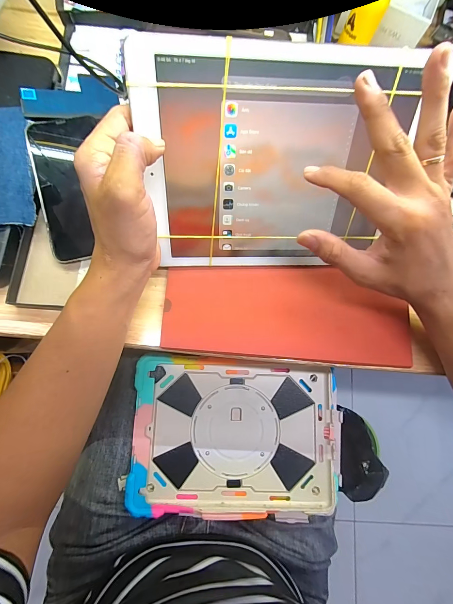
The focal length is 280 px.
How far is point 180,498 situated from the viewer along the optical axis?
1.129 ft

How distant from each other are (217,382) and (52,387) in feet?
0.674

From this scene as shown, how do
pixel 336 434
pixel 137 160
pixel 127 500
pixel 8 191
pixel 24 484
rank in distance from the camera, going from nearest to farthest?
pixel 137 160
pixel 24 484
pixel 8 191
pixel 127 500
pixel 336 434

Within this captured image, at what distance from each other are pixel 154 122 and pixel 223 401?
1.030ft

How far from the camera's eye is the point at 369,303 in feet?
0.949

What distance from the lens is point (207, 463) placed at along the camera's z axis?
0.354 meters

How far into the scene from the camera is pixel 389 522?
87.4 cm

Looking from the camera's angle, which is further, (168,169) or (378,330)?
(378,330)

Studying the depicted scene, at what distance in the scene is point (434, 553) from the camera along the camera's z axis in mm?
811

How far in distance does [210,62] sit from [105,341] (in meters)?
0.216

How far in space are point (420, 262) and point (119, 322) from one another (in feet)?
0.783

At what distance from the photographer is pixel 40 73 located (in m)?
0.297

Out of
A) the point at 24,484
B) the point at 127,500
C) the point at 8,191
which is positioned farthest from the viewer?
the point at 127,500

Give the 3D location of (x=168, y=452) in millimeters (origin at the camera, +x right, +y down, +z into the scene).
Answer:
(-73, 190, 355)

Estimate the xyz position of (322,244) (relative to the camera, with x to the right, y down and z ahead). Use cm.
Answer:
(7.8, -4.6, 22.7)

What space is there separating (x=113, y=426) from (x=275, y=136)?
1.220 feet

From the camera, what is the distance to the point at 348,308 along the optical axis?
11.22 inches

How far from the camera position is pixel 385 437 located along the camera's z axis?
1.007 meters

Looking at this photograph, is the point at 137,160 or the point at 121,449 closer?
the point at 137,160

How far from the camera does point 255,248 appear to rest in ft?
0.905

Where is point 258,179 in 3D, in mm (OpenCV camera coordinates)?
(27, -105, 239)

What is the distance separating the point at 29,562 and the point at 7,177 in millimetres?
333

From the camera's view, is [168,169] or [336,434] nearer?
[168,169]
